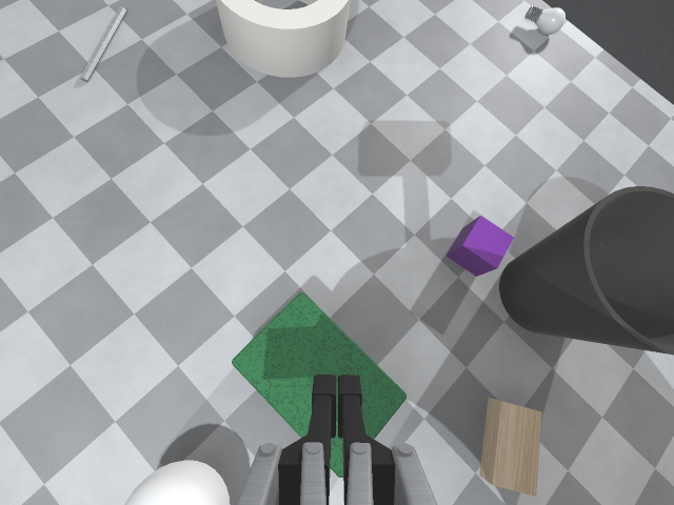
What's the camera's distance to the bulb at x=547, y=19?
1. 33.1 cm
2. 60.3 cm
1
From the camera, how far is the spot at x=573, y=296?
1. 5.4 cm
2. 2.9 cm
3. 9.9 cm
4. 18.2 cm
4
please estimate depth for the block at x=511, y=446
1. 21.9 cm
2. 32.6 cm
1
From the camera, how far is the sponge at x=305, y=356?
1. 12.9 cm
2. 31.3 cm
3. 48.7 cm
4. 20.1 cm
4
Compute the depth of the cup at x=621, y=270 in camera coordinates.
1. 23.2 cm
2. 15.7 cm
1
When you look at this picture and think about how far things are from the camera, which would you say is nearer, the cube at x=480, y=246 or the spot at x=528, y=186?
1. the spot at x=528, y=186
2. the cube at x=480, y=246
2
